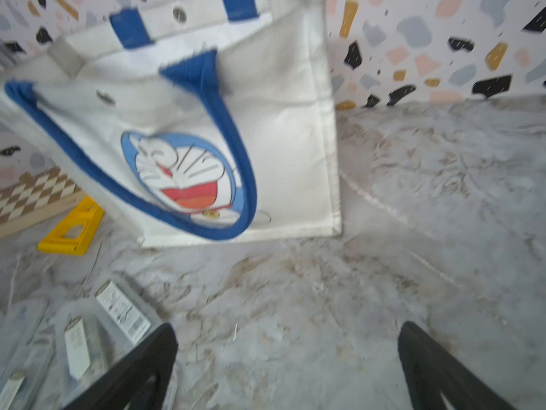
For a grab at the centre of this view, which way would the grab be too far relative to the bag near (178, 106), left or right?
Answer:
Right
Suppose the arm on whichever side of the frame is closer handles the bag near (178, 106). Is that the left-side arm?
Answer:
Yes
